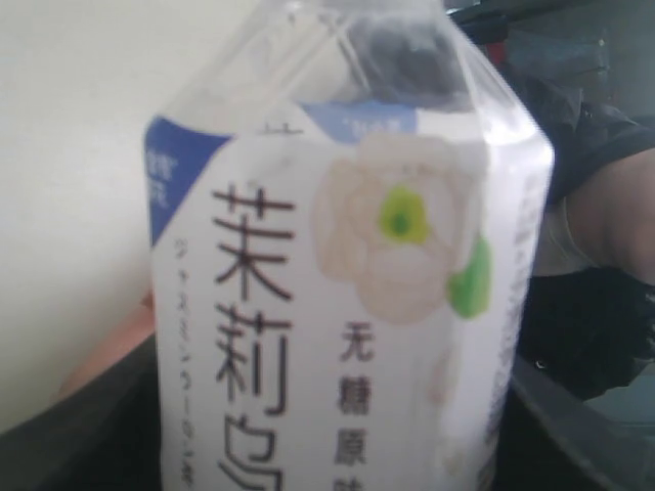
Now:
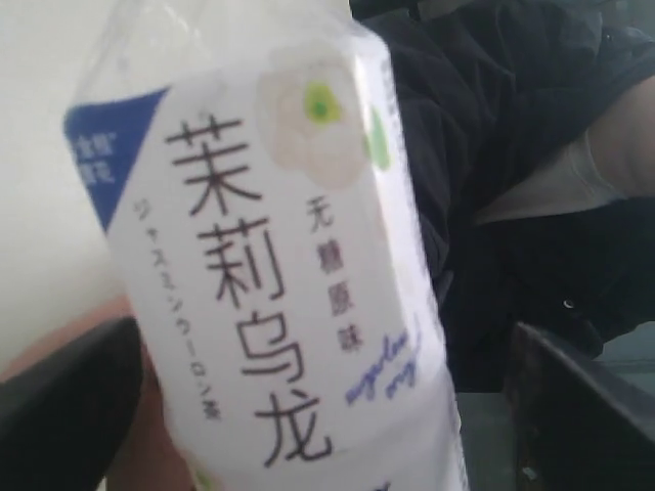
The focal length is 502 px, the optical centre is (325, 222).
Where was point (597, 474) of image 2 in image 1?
on the gripper
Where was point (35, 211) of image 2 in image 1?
[33, 248]
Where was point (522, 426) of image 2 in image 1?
on the gripper
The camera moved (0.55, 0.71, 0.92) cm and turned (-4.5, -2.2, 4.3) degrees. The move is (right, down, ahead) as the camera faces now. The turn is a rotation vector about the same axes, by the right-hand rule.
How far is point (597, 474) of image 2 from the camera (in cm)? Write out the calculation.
Match in image 1: it moves with the camera, so can't triangulate
Depth ≈ 8.6 cm
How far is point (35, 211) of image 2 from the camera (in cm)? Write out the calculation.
Match in image 1: (33, 248)
Lens distortion: small
With the camera's turn undone = (33, 248) rotated by (4.5, 2.2, -4.3) degrees = (60, 229)
Parallax in x = 60 - 35 = 25 px
Pixels from centre = 60 - 325 = -265 px
Depth = (focal length * move right - pixels from centre * move ahead) / parallax = (502 * 0.55 - (-265) * 0.92) / 25 = (276.1 - (-243.8)) / 25 = 519.9 / 25 = 20.8 cm
